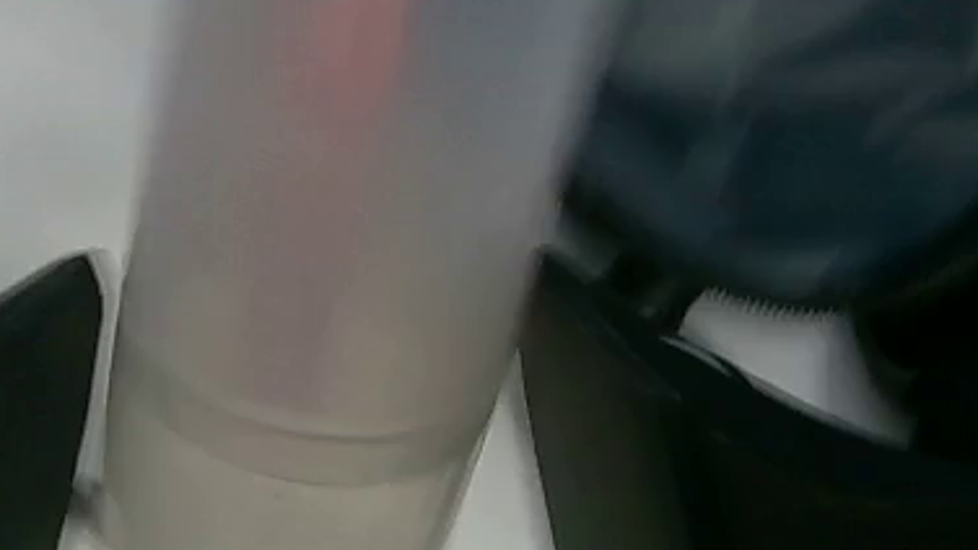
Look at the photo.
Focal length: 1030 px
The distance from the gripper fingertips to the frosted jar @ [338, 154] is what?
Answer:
~48 millimetres.
